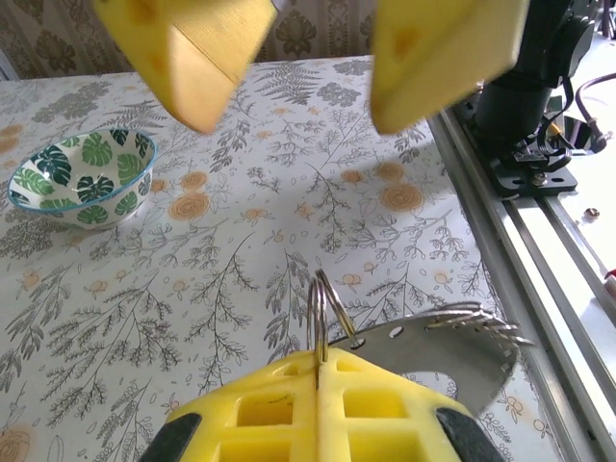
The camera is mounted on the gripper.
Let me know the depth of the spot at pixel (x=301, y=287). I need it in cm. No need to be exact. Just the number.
29
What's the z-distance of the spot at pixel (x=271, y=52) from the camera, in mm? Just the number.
641
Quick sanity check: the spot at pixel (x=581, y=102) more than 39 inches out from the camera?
No
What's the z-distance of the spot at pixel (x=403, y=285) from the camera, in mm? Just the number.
281
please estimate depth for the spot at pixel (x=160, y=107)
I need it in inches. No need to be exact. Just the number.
20
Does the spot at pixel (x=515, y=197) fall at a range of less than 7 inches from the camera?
No
